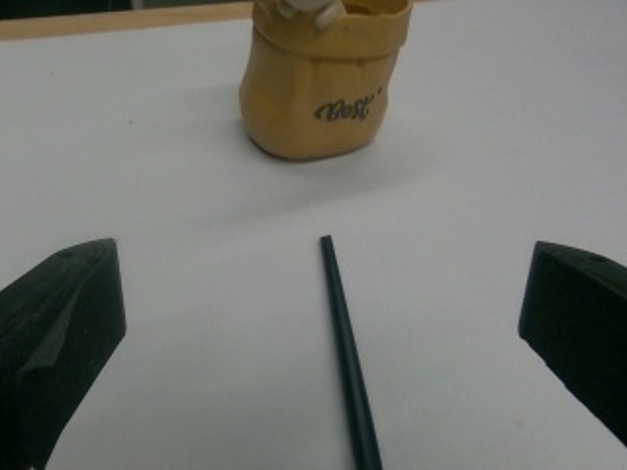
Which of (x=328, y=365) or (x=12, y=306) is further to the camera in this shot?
(x=328, y=365)

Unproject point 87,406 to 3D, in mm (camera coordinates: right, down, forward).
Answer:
(-73, 55, 131)

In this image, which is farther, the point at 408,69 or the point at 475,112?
the point at 408,69

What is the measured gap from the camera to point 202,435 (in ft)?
0.433

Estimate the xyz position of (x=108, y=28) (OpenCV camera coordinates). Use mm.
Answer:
(-185, -187, 369)

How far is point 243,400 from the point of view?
14.2cm

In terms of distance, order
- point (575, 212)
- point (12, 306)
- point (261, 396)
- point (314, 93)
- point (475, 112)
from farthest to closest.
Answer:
point (475, 112)
point (575, 212)
point (314, 93)
point (261, 396)
point (12, 306)

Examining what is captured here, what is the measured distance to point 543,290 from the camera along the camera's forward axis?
9.3cm

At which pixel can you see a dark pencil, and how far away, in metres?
(345,361), 0.156 metres

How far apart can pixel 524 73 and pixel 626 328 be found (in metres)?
0.348

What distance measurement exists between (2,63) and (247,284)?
0.247 metres

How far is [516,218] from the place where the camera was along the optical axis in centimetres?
23.1

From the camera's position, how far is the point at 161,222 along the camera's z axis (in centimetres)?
19.1

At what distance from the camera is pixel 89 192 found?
19.7cm

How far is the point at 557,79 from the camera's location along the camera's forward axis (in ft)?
1.198

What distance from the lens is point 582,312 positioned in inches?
3.28

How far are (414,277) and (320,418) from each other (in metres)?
0.078

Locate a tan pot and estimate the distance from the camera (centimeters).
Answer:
(326, 83), 20.5 centimeters

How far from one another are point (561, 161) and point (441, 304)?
156 mm
